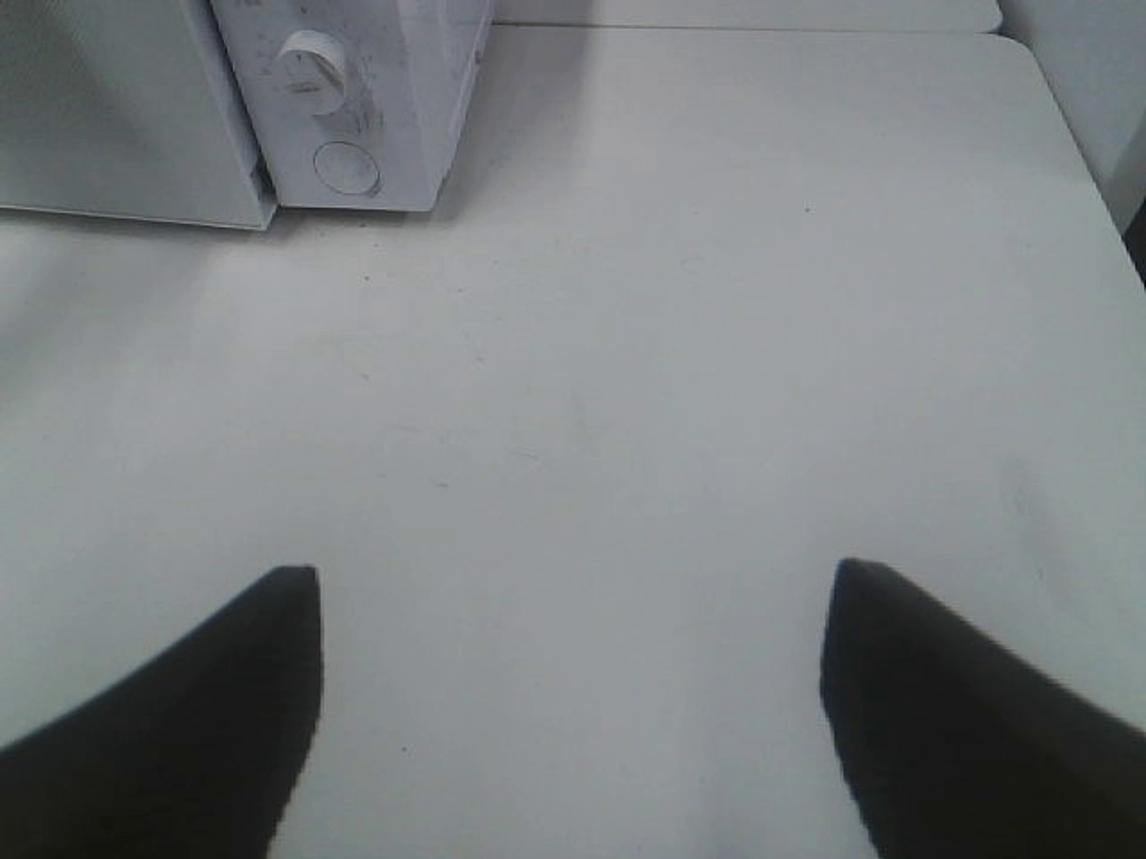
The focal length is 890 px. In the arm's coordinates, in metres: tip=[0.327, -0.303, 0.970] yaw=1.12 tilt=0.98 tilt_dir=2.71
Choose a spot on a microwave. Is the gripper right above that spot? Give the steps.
Microwave: pixel (385, 74)
Going straight down, the gripper lands: below the picture
Error right in the picture ≈ -0.094 m
Error up in the picture ≈ 0.355 m
Picture right, in the arm's axes = (cos(yaw), sin(yaw)) = (cos(1.12), sin(1.12)) = (0.436, 0.900)
Picture up, in the arm's axes = (-sin(yaw), cos(yaw)) = (-0.900, 0.436)
Move = error right * picture right + error up * picture up = -0.094 * (0.436, 0.900) + 0.355 * (-0.900, 0.436) = (-0.360, 0.070) m
New position = tip + move = (0.327, -0.303) + (-0.360, 0.070) = (-0.033, -0.233) m
Length of the move = sqrt((-0.360)^2 + 0.070^2) = 0.367 m
Lined up (within 0.02 m)? 0.367 >= 0.02, so no
